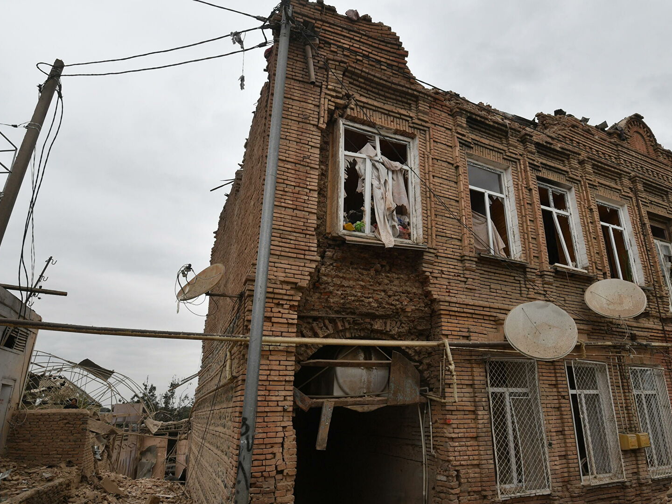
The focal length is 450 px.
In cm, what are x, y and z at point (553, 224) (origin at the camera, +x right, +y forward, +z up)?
(506, 1013, 64)

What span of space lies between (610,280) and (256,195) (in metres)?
7.13

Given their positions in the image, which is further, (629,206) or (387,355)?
(629,206)

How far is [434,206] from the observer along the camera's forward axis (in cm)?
817

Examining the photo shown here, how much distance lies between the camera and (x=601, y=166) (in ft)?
36.0

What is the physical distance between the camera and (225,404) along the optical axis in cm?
751

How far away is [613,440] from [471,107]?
7.26 meters

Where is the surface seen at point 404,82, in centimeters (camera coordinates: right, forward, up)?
(133, 867, 328)

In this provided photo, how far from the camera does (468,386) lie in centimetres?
721

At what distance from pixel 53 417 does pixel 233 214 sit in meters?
6.79

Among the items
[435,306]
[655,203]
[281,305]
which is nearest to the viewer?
[281,305]

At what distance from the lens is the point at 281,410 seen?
6028 millimetres

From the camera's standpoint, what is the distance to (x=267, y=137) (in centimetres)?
777

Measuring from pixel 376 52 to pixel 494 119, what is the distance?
299 cm

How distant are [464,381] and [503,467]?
1.60m

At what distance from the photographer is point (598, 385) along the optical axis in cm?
865

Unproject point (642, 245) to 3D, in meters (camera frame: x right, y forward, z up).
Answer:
(7.72, 10.73, 0.16)

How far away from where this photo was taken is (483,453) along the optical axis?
22.8ft

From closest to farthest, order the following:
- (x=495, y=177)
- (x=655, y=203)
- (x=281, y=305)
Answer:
(x=281, y=305) < (x=495, y=177) < (x=655, y=203)

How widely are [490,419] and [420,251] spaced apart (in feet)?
9.92

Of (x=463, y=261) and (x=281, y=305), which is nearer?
(x=281, y=305)

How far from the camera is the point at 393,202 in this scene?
788cm

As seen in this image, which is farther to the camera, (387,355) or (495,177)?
(495,177)
